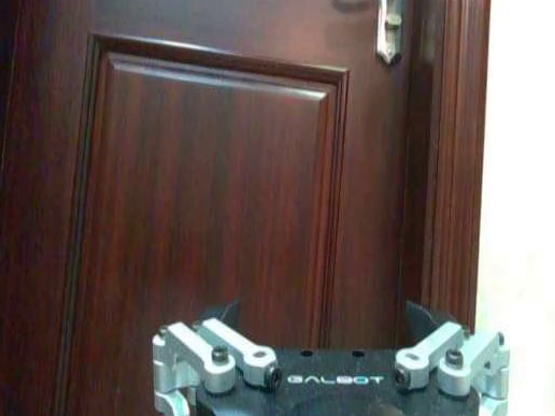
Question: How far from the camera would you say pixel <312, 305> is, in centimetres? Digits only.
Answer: 60.9

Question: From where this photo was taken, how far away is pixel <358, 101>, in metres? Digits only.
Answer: 0.614

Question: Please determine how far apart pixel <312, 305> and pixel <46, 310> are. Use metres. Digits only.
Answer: 0.440

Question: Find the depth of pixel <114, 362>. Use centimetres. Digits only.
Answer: 61.2

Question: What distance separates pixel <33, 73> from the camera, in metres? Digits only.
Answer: 0.616

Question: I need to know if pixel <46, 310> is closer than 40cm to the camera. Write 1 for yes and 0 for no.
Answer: 0

